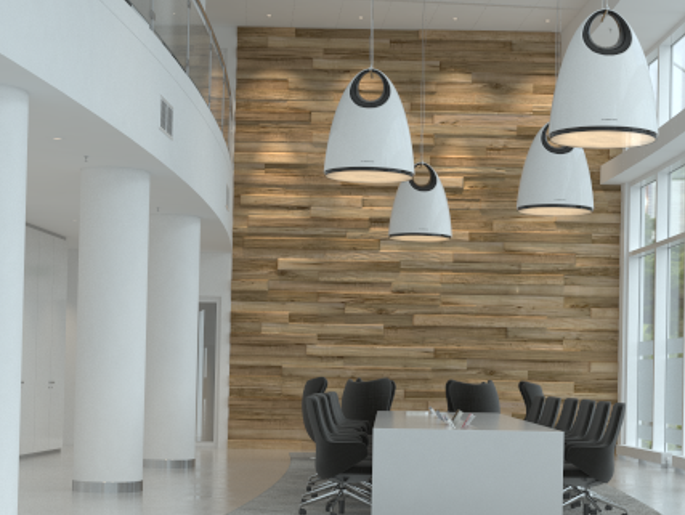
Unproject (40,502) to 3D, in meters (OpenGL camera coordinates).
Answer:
(-2.60, -2.13, -12.36)

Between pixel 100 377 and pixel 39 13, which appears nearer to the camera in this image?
pixel 39 13

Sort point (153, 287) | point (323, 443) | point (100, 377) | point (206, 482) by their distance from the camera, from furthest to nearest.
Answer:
point (153, 287)
point (206, 482)
point (100, 377)
point (323, 443)

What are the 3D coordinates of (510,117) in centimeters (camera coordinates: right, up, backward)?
(268, 220, -2261)

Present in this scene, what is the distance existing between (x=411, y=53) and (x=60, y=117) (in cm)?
1221

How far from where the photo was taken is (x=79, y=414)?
13.7 metres

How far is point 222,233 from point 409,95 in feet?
15.2

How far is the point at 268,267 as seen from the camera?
22689 millimetres

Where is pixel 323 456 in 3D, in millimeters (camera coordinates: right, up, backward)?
(-152, -1586, -11286)

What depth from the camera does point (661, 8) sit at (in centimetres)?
1901

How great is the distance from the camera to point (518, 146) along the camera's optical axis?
2257 cm

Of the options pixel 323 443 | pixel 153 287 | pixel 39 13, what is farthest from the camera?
pixel 153 287

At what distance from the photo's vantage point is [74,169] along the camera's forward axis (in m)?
14.0

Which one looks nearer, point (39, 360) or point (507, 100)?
point (39, 360)

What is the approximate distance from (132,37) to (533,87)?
454 inches

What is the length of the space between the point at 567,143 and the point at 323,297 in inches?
441

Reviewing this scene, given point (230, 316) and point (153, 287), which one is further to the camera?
point (230, 316)

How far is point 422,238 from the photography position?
1962 cm

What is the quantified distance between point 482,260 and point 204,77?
290 inches

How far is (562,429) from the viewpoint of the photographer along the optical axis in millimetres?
14705

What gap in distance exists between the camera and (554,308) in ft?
73.2

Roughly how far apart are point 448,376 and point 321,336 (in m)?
2.10

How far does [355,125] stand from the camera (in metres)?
13.6
